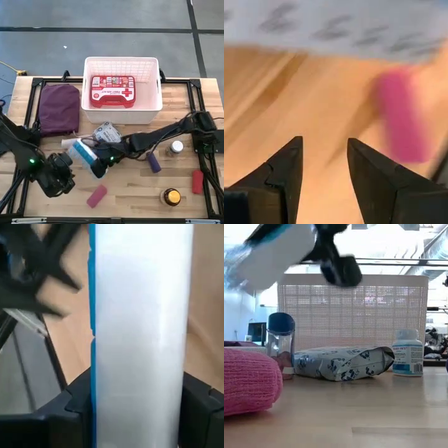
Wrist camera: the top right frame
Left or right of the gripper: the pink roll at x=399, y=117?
right
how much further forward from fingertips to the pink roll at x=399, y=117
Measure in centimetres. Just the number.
11.8
